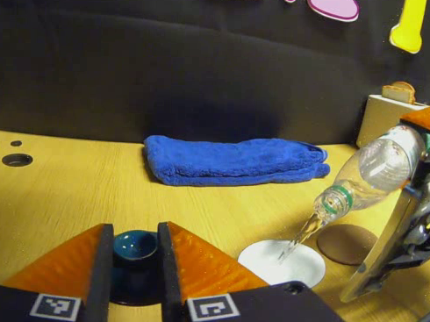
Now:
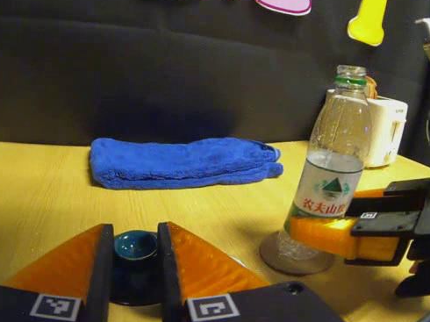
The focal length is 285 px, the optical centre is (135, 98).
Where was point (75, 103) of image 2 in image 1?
[134, 99]
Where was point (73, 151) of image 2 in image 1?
[126, 147]
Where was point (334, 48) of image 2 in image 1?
[377, 55]
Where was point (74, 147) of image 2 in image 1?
[127, 144]
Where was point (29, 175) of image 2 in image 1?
[86, 170]
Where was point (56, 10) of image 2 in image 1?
[121, 6]
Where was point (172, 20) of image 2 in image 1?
[232, 21]
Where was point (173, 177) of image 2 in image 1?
[229, 175]
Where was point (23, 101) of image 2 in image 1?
[80, 96]
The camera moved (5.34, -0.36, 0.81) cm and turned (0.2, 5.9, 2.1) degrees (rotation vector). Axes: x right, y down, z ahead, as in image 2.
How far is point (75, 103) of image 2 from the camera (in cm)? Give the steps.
Same point in image 1: (134, 99)
Lens distortion: small
Corrected for the turn = (134, 99) rotated by (-0.2, -5.9, -2.1) degrees = (105, 101)
Disparity in x = 105 - 75 = 30 px
Pixels from centre = 105 - 135 = -30 px
Depth = (focal length · move right - pixels from centre · move ahead) / disparity = (285 · 5.34 - (-30) · 0.81) / 30 = (1521.9 - (-24.3)) / 30 = 1546.2 / 30 = 51.5 cm
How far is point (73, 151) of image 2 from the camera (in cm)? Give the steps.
Same point in image 1: (126, 147)
Lens distortion: too large to triangulate
Depth by eye ≈ 56.1 cm
